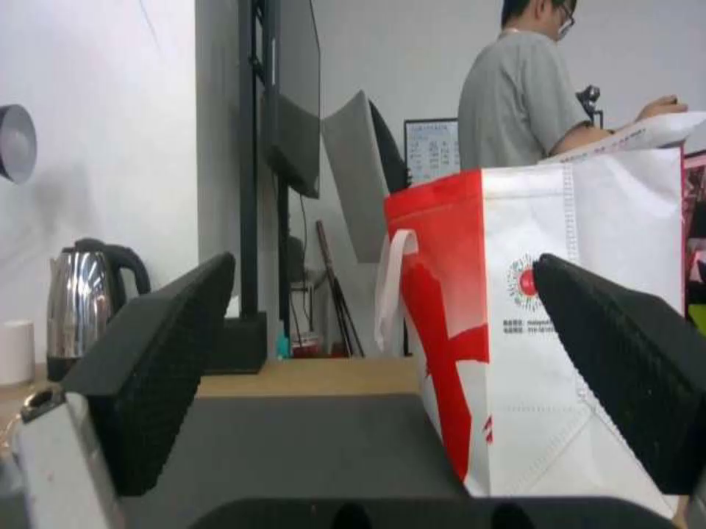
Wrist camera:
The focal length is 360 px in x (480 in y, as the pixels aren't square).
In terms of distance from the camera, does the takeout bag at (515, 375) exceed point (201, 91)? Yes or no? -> No.
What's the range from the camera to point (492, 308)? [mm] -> 373 mm.
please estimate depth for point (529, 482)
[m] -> 0.367 m.
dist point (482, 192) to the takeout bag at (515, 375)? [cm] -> 14.8 cm.
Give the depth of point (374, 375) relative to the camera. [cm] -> 80.9 cm.
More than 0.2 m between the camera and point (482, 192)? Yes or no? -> Yes.
